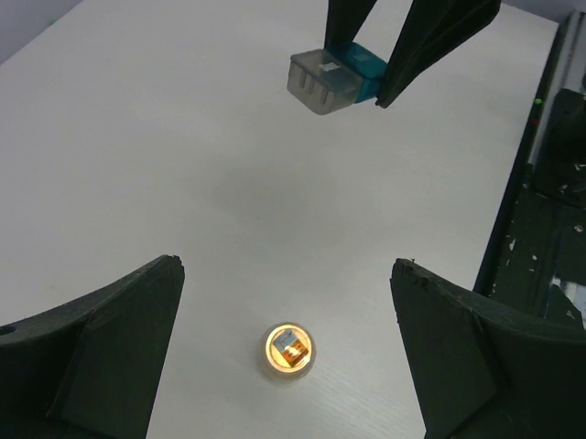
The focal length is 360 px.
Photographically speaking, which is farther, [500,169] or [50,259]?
[500,169]

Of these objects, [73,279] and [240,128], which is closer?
[73,279]

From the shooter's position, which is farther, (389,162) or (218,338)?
(389,162)

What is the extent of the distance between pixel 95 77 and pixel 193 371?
427 millimetres

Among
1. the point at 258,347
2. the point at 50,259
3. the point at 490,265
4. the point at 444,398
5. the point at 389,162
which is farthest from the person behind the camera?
the point at 389,162

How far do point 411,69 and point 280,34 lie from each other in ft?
1.366

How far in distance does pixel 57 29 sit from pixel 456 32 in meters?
0.598

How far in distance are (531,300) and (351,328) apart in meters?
0.211

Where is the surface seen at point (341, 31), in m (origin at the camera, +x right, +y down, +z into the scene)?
(0.030, -0.119, 0.223)

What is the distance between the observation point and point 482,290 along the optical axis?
1.341 feet

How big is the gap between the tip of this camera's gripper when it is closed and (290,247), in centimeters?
26.5

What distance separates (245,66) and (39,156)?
0.301 m

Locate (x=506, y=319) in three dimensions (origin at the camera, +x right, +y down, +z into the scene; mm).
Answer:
(50, 23, 83)

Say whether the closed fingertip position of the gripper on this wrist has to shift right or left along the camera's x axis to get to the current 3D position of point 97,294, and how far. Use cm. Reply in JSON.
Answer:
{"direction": "left", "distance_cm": 5.2}

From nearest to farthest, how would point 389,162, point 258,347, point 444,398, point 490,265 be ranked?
point 444,398 → point 258,347 → point 490,265 → point 389,162

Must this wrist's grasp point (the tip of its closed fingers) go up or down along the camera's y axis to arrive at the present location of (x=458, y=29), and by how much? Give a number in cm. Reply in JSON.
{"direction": "up", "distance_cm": 12.8}

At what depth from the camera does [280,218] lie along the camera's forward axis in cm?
43.0

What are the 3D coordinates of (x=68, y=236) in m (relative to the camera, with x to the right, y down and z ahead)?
(-0.257, 0.017, 0.405)

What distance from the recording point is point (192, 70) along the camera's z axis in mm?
521

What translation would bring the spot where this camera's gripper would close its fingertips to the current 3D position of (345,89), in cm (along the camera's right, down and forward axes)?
(3.2, -9.2, 5.0)

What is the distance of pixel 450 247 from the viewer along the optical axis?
42.6 cm

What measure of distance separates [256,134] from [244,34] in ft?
0.647

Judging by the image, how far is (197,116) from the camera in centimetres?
48.6

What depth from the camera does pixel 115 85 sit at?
50.2 centimetres

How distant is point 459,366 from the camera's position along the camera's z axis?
0.091 metres

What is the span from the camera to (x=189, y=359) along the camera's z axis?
1.175 ft

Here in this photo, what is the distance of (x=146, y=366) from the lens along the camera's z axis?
0.370 ft
